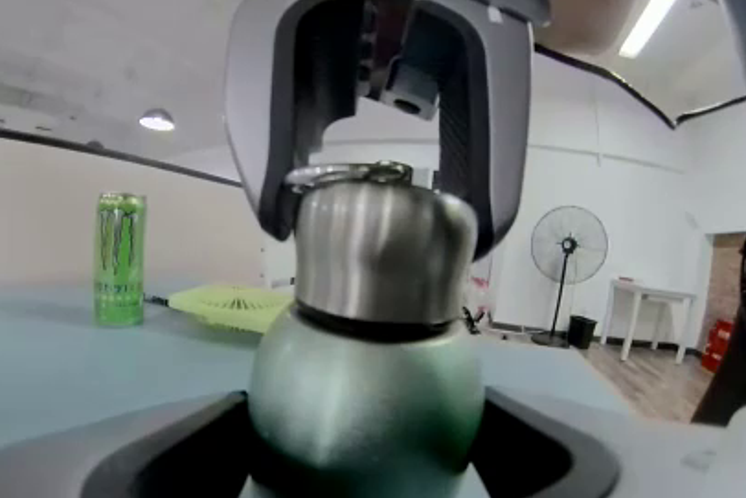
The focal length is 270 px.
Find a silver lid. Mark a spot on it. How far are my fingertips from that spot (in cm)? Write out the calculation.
Where the fingertips would meet: pixel (364, 386), depth ≈ 11.0 cm
Silver lid: pixel (383, 245), depth ≈ 7.2 cm
Forward = object depth - fingertip depth = 7.2 - 11.0 = -3.8 cm
Right of the fingertips ≈ 0.2 cm
Down from the fingertips ≈ -5.7 cm
Straight-line distance = √(forward² + right² + down²) = √((-3.8)² + 0.2² + (-5.7)²) = 6.9 cm
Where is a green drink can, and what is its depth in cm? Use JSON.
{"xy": [120, 260], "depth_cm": 25.6}
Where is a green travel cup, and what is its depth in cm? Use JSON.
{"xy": [366, 425], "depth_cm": 7.2}
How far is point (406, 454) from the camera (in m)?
0.072
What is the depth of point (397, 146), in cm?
413.1
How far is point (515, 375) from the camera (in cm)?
25.0
